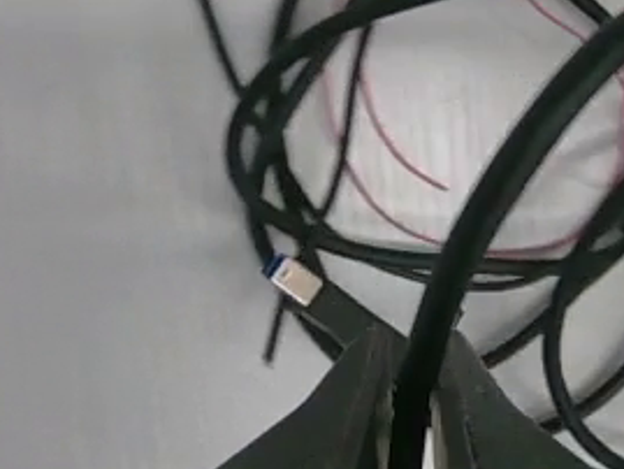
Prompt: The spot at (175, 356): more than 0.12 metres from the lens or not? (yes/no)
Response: yes

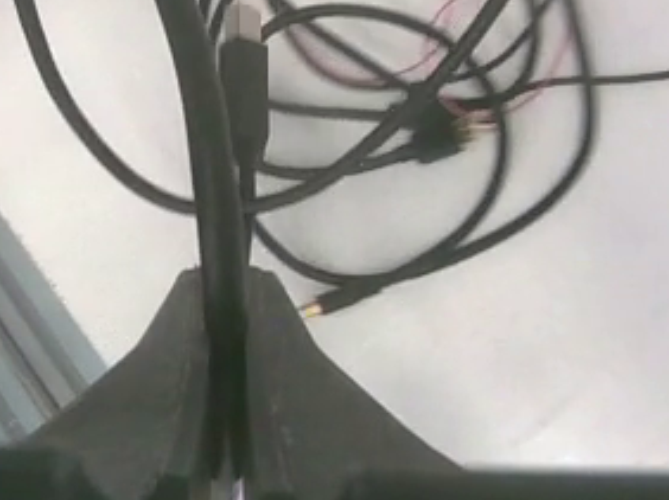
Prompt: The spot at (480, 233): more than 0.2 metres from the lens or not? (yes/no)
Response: yes

